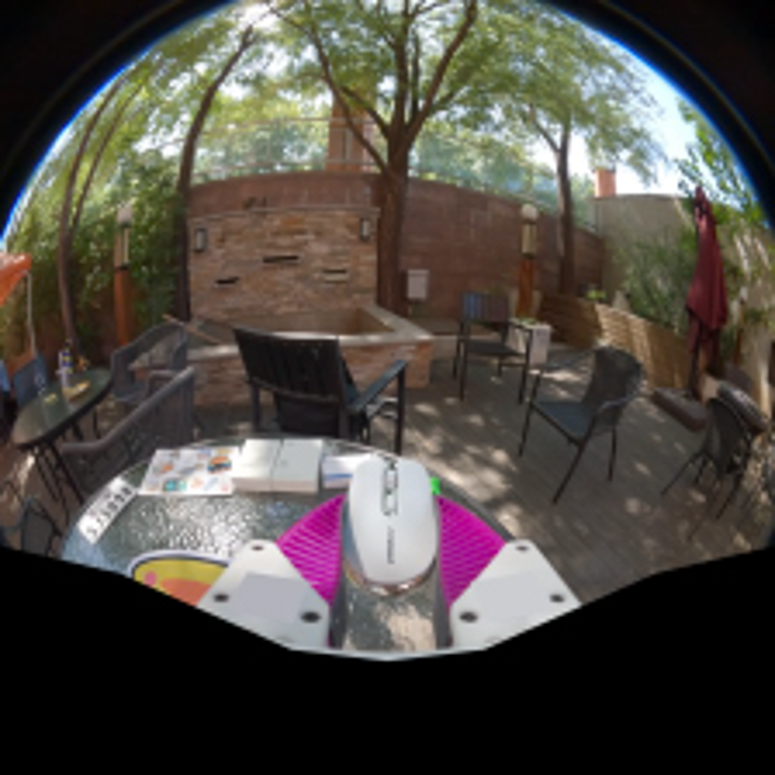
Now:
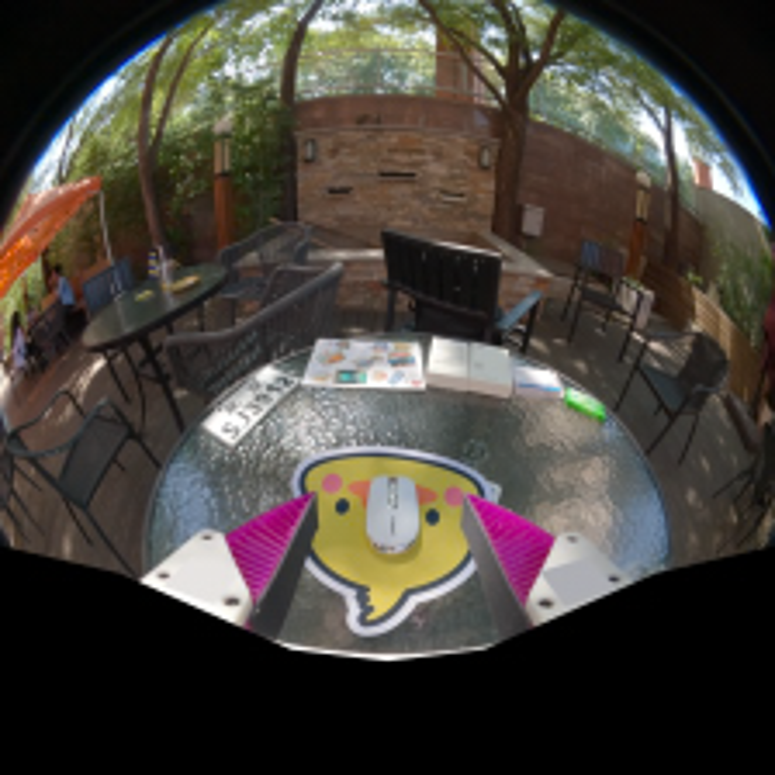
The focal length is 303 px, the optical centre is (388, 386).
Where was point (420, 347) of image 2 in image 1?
[238, 450]
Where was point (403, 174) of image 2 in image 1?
[286, 258]
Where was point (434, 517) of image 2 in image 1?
hidden
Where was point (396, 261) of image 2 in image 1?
[249, 357]
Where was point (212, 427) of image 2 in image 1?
[82, 528]
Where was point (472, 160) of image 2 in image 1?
[352, 234]
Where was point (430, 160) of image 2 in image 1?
[312, 240]
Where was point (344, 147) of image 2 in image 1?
[231, 234]
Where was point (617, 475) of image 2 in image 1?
hidden
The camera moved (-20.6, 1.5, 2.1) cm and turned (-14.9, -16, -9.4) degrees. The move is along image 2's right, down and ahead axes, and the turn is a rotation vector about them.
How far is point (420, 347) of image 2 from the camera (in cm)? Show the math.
In image 1: (238, 450)
Lens distortion: too large to triangulate
Depth by eye ≈ 61.3 cm
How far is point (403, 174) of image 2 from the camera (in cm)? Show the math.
In image 1: (286, 258)
Lens distortion: too large to triangulate
Depth by eye ≈ 316.0 cm
